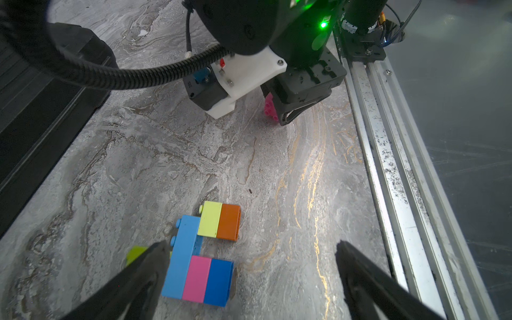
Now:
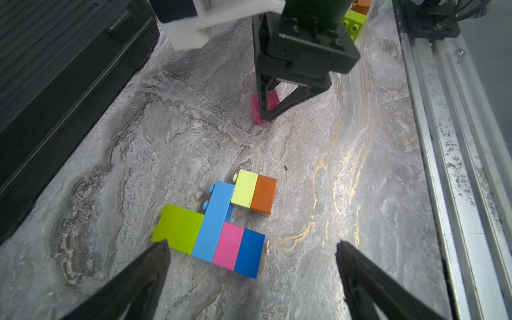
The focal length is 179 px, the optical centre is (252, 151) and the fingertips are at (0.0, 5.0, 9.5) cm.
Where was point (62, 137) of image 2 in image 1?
[14, 190]
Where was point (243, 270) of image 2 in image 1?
[212, 300]
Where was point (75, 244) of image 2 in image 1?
[32, 305]
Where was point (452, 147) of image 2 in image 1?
[387, 155]
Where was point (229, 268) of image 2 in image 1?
[199, 301]
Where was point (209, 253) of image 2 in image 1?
[178, 290]
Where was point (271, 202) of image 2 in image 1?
[238, 228]
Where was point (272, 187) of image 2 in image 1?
[236, 213]
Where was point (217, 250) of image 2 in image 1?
[186, 285]
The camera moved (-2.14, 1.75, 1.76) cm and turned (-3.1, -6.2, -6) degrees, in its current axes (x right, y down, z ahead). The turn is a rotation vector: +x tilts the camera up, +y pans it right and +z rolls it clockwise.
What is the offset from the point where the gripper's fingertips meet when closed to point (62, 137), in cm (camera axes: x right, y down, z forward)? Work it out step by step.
Match in image 1: (14, 190)
Lens distortion: small, but non-square pixels can throw off triangulation
Depth ≈ 20.2 cm
Right of the camera ≈ -21.4 cm
Down from the camera ≈ -1.4 cm
From the fingertips = (right, down, depth) - fingertips = (-21.4, -1.4, 20.2) - (0.0, 5.0, 9.5) = (-21.4, -6.4, 10.7) cm
Between the fingers? no
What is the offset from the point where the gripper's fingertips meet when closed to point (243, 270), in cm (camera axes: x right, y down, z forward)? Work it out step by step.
Match in image 1: (212, 300)
Lens distortion: small
With the camera's turn undone = (212, 300) rotated by (3.1, 6.2, 6) degrees = (219, 278)
Parallax in x = 219 - 243 = -24 px
Pixels from centre = 219 - 252 = -33 px
Depth = (focal length · move right - pixels from centre · move ahead) / parallax = (179 · (-2.14) - (-33) · 1.76) / (-24) = (-383.06 - (-58.08)) / (-24) = -324.98 / (-24) = 13.5 cm
Right of the camera ≈ -0.6 cm
Down from the camera ≈ 8.4 cm
From the fingertips = (right, down, depth) - fingertips = (-0.6, 8.4, 13.5) - (0.0, 5.0, 9.5) = (-0.6, 3.4, 4.0) cm
Between the fingers? no
